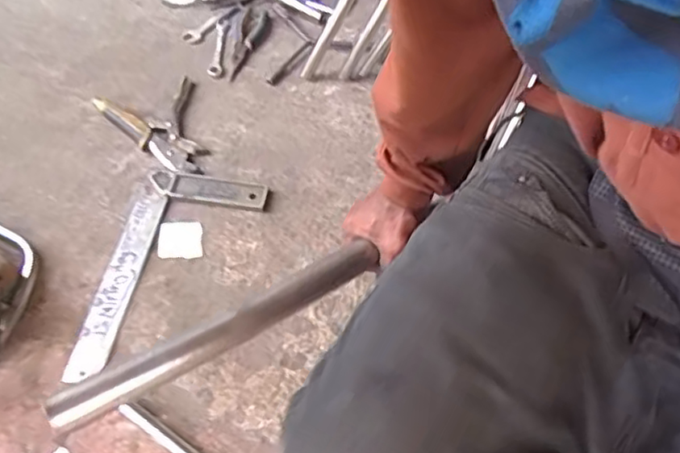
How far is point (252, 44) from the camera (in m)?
1.17
